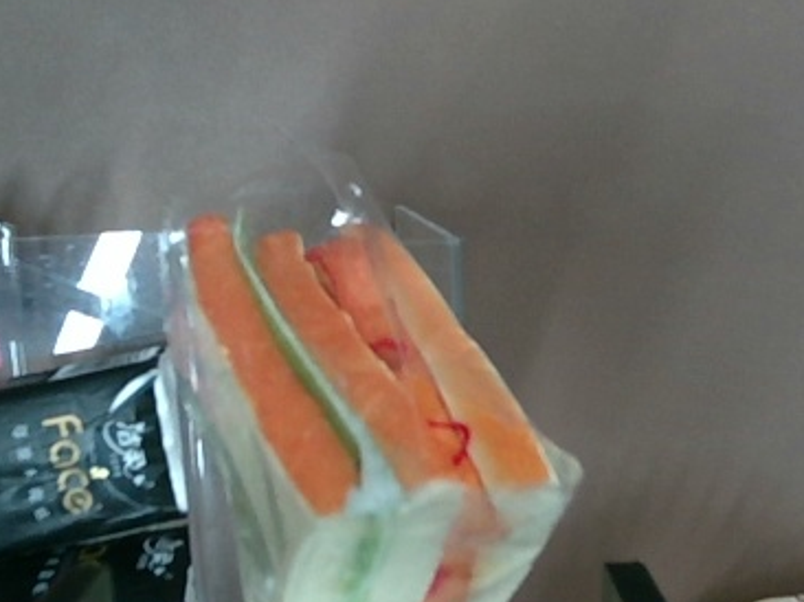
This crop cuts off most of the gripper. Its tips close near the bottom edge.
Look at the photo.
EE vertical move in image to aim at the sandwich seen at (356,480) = up
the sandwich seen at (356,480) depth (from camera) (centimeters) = 13
